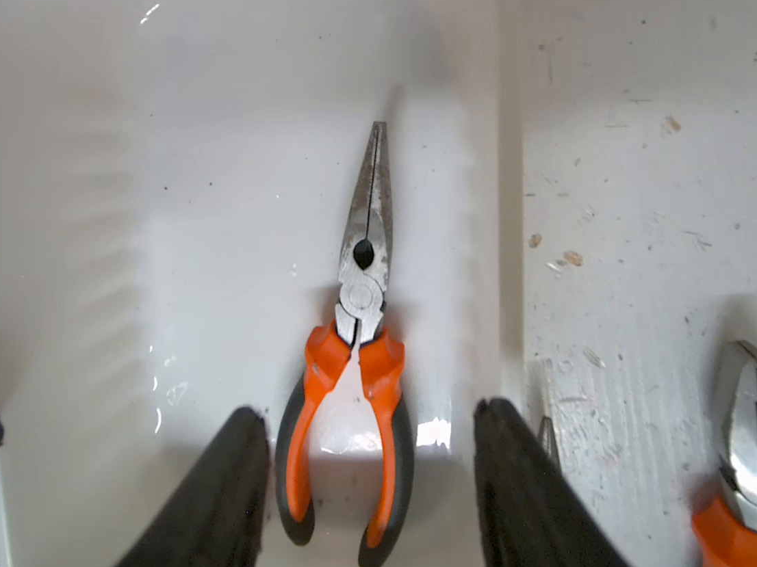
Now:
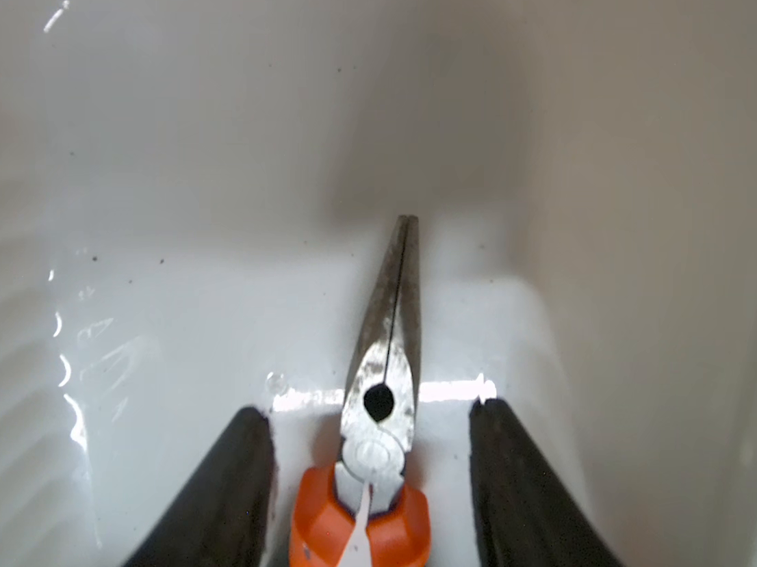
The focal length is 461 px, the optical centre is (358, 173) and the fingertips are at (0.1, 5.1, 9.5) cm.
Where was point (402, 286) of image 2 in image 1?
[377, 168]
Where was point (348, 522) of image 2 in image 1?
[345, 349]
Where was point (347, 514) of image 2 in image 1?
[344, 344]
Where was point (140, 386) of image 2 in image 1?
[198, 283]
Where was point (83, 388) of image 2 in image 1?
[158, 287]
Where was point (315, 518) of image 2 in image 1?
[321, 346]
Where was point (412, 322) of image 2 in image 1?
[385, 193]
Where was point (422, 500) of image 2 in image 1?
[401, 345]
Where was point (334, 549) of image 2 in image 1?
[335, 368]
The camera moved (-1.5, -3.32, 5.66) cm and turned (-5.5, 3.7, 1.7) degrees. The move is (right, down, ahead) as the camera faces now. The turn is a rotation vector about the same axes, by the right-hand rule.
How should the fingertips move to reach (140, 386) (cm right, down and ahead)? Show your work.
In image 1: (198, 283)
Lens distortion: small
Without the rotation = (198, 283) rotated by (5.5, -3.7, -1.7) degrees = (170, 244)
Parallax in y = 244 - 386 = -142 px
Pixels from centre = 244 - 173 = 71 px
Depth = (focal length * move down - pixels from centre * move ahead) / parallax = (461 * (-3.32) - 71 * 5.66) / (-142) = (-1530.52 - 401.86) / (-142) = -1932.38 / (-142) = 13.6 cm
Right of the camera ≈ -6.5 cm
Down from the camera ≈ 5.9 cm
Offset = (right, down, depth) - fingertips = (-6.5, 5.9, 13.6) - (0.1, 5.1, 9.5) = (-6.6, 0.8, 4.1) cm
Would the fingertips close on that exact spot? no
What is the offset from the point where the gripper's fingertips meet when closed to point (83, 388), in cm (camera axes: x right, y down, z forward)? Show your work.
In image 1: (158, 287)
Lens distortion: small
Without the rotation = (158, 287) rotated by (5.5, -3.7, -1.7) degrees = (129, 250)
Parallax in y = 250 - 388 = -138 px
Pixels from centre = 250 - 173 = 77 px
Depth = (focal length * move down - pixels from centre * move ahead) / parallax = (461 * (-3.32) - 77 * 5.66) / (-138) = (-1530.52 - 435.82) / (-138) = -1966.34 / (-138) = 14.2 cm
Right of the camera ≈ -8.5 cm
Down from the camera ≈ 6.2 cm
Offset = (right, down, depth) - fingertips = (-8.5, 6.2, 14.2) - (0.1, 5.1, 9.5) = (-8.6, 1.1, 4.7) cm
Would the fingertips close on that exact spot? no
